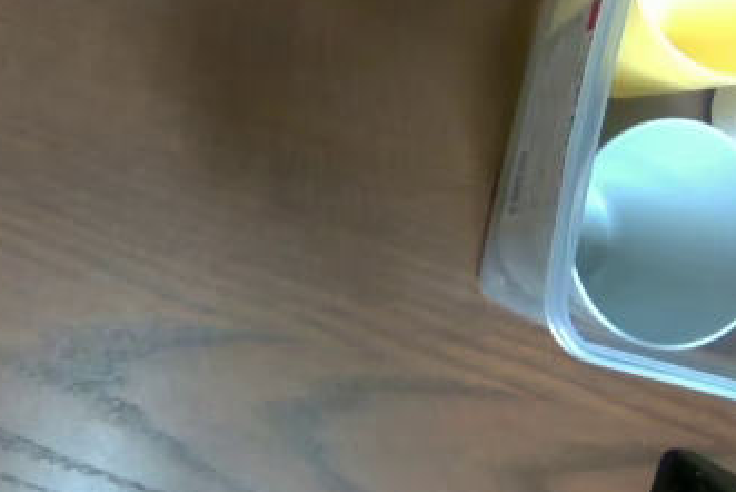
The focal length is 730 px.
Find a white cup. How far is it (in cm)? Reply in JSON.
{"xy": [679, 234], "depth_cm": 27.9}
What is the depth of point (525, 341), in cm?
32.4
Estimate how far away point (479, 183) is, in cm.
32.2
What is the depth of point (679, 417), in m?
0.332
